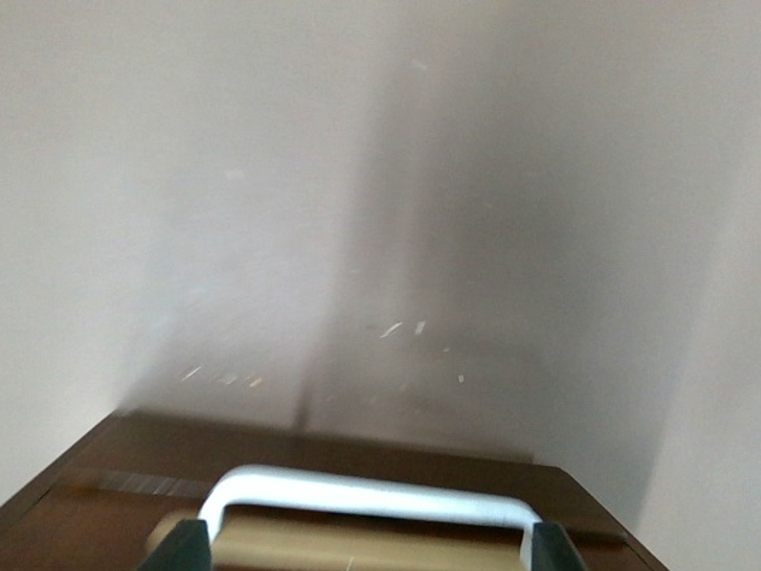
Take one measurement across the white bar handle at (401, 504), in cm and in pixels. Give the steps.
Actual span ≈ 15.8 cm
Edge pixels: (204, 504), (527, 505)
Span in pixels = √((527 − 204)² + (505 − 504)²) = 323 px
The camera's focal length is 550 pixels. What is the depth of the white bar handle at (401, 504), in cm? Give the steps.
Depth = focal length × actual span ÷ span in pixels = 550 × 15.8 ÷ 323 = 26.9 cm
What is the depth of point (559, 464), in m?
0.44
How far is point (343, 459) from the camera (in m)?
0.37
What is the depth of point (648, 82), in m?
0.39
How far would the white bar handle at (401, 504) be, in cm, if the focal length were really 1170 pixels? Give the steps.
Depth = focal length × actual span ÷ span in pixels = 1170 × 15.8 ÷ 323 = 57.2 cm
